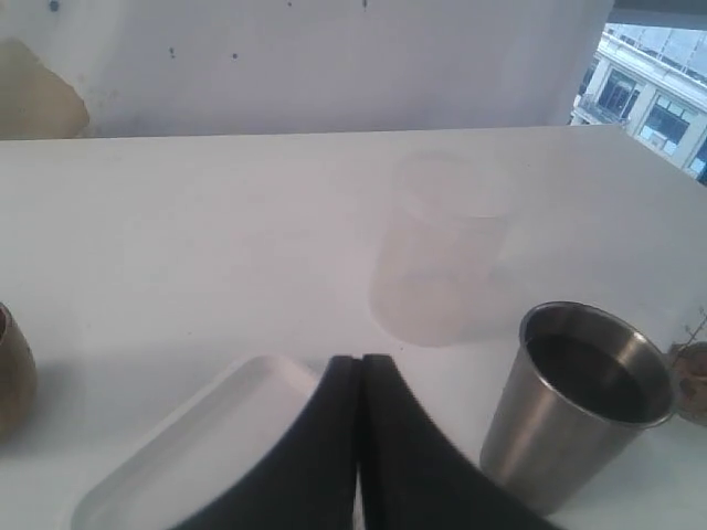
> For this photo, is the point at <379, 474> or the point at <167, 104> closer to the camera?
the point at <379, 474>
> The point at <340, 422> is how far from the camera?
86 millimeters
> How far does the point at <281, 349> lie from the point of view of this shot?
435 millimeters
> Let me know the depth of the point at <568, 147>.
858 millimeters
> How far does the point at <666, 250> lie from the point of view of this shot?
649 millimeters
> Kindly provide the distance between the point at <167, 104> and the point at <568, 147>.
597 millimeters
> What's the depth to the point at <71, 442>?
350 millimeters
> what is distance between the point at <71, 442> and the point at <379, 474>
342 millimeters
